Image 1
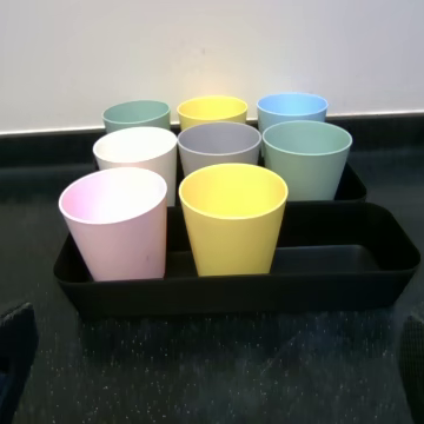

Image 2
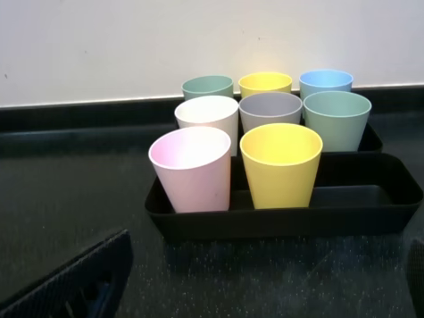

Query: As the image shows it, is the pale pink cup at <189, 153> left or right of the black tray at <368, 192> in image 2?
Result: left
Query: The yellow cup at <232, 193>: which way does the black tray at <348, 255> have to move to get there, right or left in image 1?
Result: left
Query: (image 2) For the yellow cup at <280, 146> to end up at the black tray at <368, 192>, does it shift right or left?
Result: right
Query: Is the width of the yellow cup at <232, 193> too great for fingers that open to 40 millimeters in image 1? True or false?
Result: true
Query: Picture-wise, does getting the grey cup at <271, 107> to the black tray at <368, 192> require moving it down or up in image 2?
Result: down
